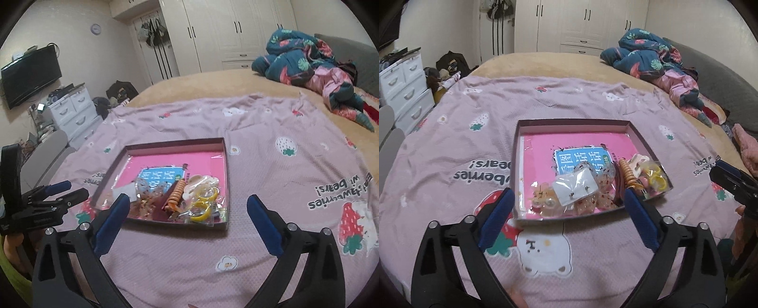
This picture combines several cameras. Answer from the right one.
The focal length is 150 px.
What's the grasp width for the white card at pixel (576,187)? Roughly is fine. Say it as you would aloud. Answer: Forty-two millimetres
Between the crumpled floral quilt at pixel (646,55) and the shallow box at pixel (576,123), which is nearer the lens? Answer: The shallow box
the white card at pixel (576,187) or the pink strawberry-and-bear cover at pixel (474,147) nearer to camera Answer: The white card
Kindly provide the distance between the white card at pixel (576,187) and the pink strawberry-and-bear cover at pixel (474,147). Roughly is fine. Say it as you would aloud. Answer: Two hundred forty-one millimetres
